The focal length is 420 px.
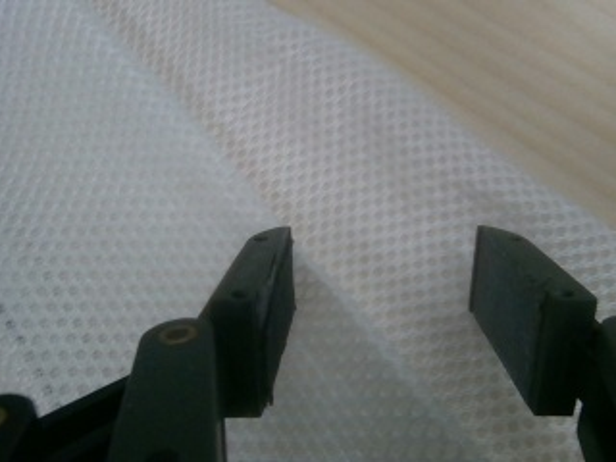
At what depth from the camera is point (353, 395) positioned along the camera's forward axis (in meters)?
0.095

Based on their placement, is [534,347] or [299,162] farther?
[299,162]

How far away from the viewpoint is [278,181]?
146mm

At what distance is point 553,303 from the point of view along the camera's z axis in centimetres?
6.7

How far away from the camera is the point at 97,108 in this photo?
15.3 cm

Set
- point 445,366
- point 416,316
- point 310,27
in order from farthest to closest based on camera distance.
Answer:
point 310,27, point 416,316, point 445,366

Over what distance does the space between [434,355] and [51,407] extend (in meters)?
0.090

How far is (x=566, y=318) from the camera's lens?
0.220 ft

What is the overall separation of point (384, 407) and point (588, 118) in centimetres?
11.9

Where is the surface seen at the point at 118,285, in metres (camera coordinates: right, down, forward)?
(-0.050, 0.015, 0.116)

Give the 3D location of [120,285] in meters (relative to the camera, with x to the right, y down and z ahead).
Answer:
(-0.050, 0.015, 0.116)

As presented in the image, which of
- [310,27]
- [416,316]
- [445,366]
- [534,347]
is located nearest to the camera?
[534,347]

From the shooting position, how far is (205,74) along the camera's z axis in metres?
0.161

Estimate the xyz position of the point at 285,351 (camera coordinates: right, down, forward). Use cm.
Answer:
(-0.5, 2.9, 10.2)

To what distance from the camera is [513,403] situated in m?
0.091

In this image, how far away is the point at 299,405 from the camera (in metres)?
0.096

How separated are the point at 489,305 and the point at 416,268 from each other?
4.0 cm

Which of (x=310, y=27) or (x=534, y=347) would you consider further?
(x=310, y=27)

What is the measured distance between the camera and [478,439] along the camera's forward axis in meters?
0.092

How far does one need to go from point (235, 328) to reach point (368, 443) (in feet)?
0.148

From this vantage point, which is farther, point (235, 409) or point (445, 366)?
point (445, 366)

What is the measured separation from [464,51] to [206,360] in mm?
141

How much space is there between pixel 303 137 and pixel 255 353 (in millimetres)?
94
